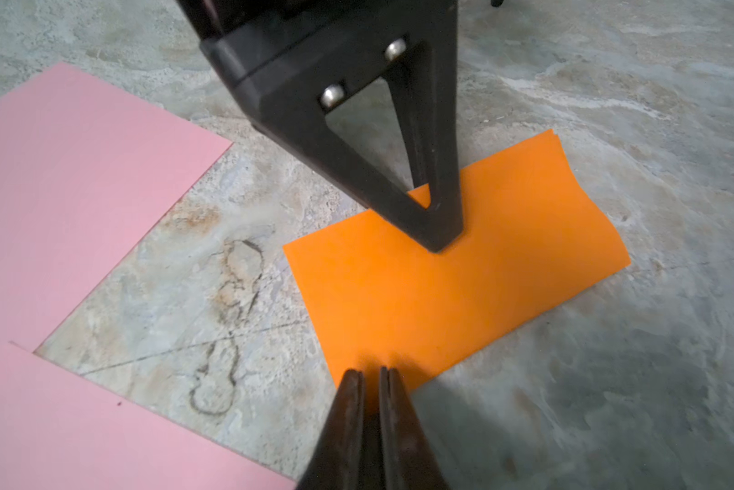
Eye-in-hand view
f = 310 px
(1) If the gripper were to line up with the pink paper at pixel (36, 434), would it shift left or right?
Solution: left
